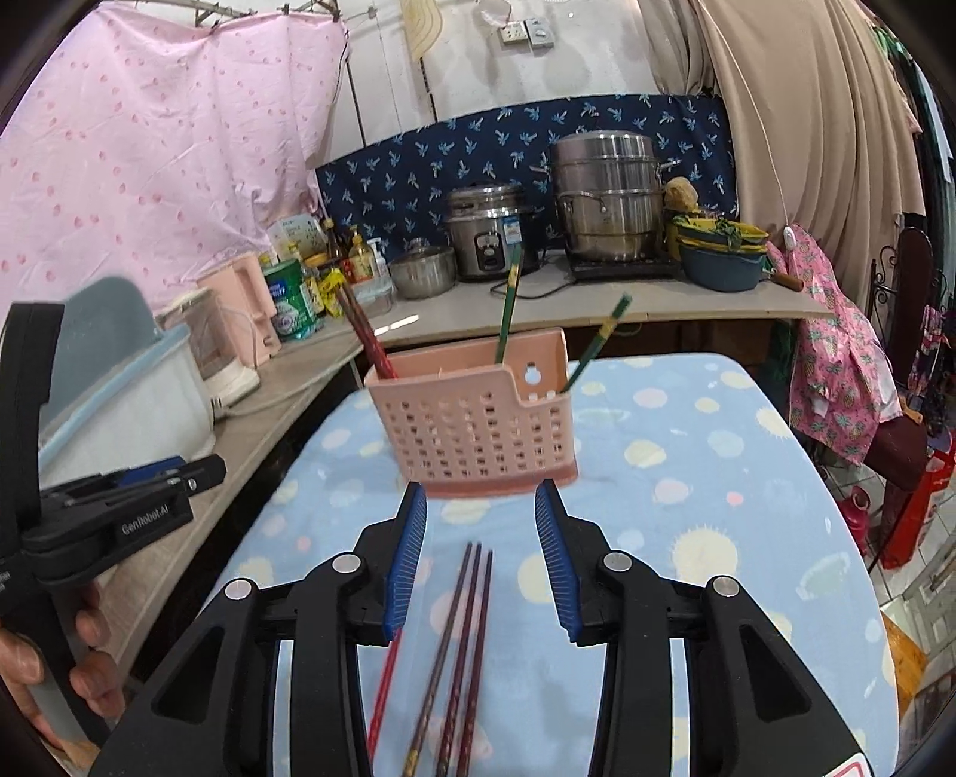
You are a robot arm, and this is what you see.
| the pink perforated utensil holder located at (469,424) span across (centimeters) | 17.7 |
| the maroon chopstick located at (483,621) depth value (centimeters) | 25.8 |
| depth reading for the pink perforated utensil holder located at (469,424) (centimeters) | 34.0 |
